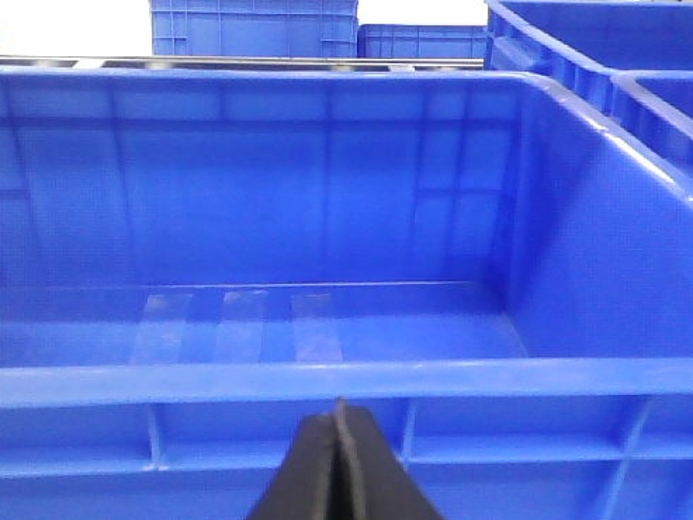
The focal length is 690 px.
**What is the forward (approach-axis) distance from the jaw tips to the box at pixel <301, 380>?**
0.066 m.

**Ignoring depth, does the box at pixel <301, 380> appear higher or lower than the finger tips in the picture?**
Higher.

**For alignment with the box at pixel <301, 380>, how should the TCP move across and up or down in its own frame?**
Left 0.009 m / down 0.021 m.

